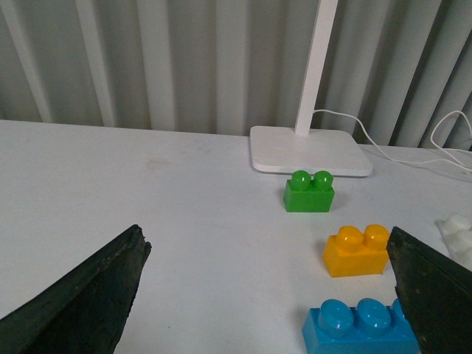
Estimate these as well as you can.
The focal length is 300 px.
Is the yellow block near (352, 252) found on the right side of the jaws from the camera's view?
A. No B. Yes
B.
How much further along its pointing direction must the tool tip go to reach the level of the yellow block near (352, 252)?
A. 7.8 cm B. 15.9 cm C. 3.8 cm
B.
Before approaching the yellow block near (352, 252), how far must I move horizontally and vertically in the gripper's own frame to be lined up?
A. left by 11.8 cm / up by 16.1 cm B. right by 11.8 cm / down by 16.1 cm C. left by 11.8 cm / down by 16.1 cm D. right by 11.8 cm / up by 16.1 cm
B.
